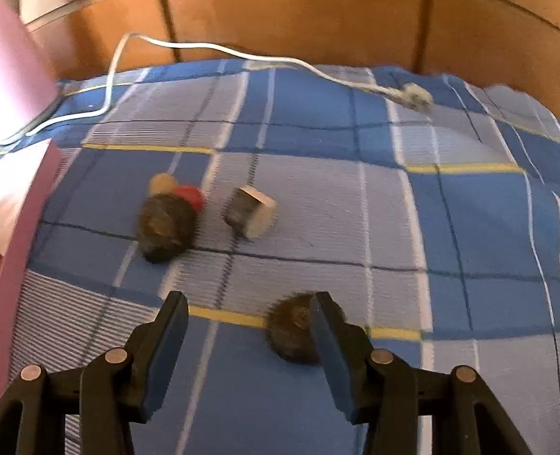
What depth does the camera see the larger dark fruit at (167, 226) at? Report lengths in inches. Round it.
7 inches
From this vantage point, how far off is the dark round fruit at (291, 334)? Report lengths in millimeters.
148 millimeters
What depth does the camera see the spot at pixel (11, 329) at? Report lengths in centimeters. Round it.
15 centimeters
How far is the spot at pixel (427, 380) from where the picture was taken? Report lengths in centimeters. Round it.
7 centimeters
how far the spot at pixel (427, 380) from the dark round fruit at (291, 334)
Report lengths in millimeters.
88 millimeters
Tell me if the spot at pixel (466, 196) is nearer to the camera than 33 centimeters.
Yes
